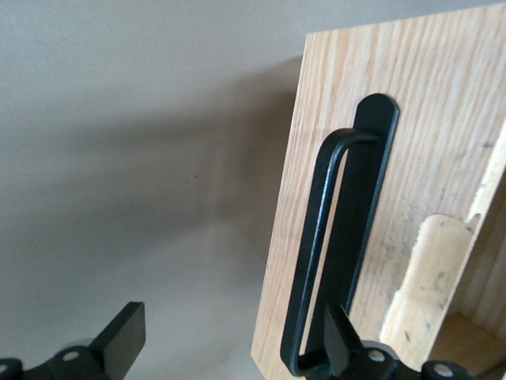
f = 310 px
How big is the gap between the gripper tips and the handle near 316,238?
~0.064 metres

